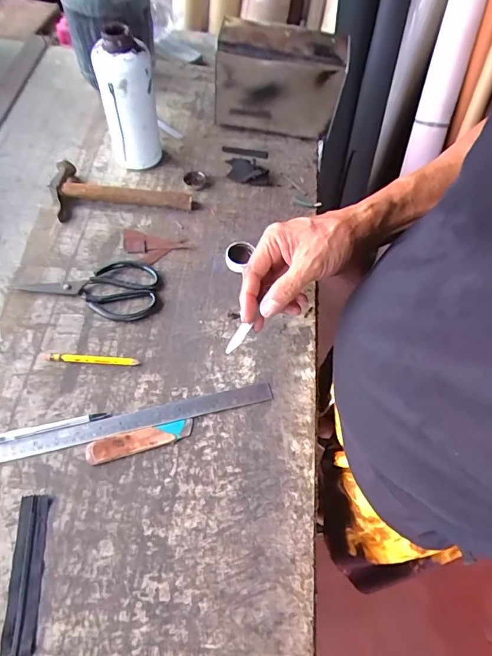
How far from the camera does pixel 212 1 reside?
139.8 cm

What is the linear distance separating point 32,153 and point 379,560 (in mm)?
881

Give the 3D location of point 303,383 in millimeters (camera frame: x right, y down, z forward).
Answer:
(81, 78, 585)

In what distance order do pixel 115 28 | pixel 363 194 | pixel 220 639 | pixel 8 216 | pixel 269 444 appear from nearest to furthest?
pixel 220 639
pixel 269 444
pixel 115 28
pixel 8 216
pixel 363 194

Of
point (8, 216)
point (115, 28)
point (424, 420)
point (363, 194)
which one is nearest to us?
point (424, 420)

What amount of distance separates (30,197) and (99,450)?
46.8 cm

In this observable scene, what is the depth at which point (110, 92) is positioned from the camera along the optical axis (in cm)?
63.8

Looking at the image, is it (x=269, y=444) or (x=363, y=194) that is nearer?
(x=269, y=444)

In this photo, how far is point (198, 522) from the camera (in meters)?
0.49

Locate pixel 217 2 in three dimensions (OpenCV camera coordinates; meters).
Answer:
(-0.096, -1.096, 1.405)

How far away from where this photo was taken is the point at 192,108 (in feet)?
2.84

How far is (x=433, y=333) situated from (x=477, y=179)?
102 millimetres

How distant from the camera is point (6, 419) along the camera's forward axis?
533mm

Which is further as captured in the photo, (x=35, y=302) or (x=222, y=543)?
(x=35, y=302)

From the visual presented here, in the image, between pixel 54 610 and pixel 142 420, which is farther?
pixel 142 420

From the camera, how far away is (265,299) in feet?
1.24

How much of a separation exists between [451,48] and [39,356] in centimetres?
143.9

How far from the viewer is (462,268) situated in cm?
26.0

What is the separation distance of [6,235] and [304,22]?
139.2 centimetres

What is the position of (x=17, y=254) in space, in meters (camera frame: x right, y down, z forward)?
(-0.360, -0.116, 0.658)

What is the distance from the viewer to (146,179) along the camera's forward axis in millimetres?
748

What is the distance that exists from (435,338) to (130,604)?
42.0cm

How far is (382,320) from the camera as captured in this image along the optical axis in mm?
312
